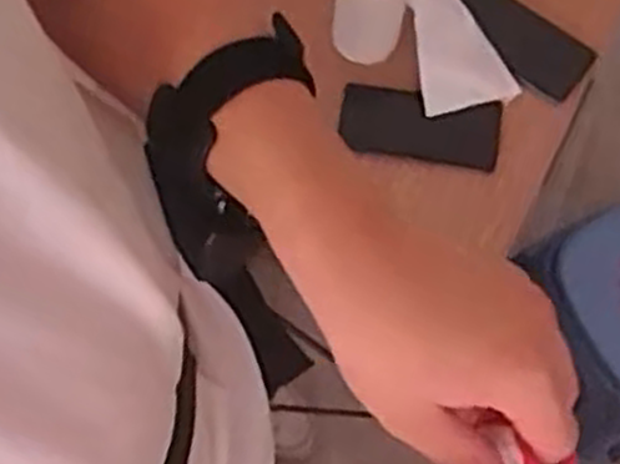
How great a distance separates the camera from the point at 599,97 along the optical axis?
183.8cm

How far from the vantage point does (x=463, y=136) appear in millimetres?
1065

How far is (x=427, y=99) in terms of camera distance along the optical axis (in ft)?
3.454

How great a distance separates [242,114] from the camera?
39.2 centimetres

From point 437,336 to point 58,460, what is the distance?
14.4 centimetres

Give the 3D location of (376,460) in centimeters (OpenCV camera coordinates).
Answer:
(9.2, 31.8, 138.8)

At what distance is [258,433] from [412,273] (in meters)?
0.238

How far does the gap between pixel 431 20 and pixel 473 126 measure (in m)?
0.122

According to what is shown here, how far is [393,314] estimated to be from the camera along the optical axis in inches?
14.89

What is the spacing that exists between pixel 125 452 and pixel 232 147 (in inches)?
4.96

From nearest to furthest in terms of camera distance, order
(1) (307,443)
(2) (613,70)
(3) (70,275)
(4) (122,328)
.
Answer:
1. (3) (70,275)
2. (4) (122,328)
3. (1) (307,443)
4. (2) (613,70)

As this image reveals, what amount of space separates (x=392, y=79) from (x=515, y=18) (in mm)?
164

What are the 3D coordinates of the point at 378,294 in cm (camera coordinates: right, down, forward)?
(2.6, 2.4, 38.0)

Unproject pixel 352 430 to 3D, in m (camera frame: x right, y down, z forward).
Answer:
(0.060, 0.280, 1.406)

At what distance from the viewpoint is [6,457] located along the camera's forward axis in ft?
1.026

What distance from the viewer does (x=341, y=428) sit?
55.57 inches

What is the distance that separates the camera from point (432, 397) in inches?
15.07

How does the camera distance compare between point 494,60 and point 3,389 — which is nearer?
point 3,389

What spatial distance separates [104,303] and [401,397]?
12.1 centimetres

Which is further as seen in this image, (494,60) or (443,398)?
(494,60)

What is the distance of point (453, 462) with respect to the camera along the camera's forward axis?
15.78 inches

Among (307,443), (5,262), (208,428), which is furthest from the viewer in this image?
(307,443)

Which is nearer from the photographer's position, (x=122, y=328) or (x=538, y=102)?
(x=122, y=328)
